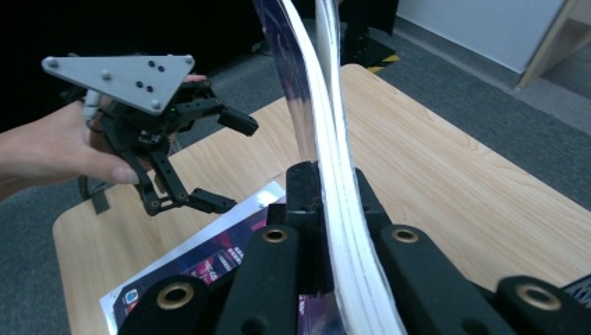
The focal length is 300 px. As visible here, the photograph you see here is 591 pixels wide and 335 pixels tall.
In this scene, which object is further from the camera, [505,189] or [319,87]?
[505,189]

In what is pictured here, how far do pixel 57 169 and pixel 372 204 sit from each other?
0.27 metres

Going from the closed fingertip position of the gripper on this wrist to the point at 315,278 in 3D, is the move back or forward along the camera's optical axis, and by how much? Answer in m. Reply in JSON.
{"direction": "back", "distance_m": 0.030}

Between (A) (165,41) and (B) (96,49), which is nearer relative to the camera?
(B) (96,49)

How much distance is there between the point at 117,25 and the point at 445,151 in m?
1.35

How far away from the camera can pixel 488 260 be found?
1.170ft

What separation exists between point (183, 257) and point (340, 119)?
13.65 inches

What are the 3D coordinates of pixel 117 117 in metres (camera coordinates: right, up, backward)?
(-0.141, 0.039, -0.240)

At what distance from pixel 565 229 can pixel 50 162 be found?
21.68 inches

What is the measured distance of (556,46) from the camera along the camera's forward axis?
4.149 ft

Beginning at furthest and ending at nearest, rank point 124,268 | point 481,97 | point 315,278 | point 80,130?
point 481,97
point 124,268
point 80,130
point 315,278

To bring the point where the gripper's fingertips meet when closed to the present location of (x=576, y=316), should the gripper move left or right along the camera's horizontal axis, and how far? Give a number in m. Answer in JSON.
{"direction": "right", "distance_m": 0.038}

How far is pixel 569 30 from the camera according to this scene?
1.21 meters

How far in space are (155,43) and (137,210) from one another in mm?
1184

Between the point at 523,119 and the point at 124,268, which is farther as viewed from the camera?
the point at 523,119

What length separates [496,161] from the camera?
44.0 cm

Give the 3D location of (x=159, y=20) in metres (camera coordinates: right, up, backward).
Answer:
(-0.589, 0.642, -1.314)

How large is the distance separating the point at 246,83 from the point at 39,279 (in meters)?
1.19

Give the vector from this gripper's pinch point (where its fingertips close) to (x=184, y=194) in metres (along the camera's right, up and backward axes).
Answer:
(-0.100, -0.016, -0.139)

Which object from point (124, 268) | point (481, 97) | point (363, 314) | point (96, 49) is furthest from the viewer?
point (481, 97)

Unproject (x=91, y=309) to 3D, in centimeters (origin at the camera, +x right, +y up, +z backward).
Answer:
(-24.8, -17.3, -36.7)

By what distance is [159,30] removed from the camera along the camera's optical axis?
4.396 ft

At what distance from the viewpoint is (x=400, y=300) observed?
58 mm

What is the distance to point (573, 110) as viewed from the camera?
4.127ft

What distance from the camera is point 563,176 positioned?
3.538 feet

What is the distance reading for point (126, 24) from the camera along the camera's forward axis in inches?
49.24

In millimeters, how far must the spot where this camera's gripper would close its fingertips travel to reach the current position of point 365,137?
400
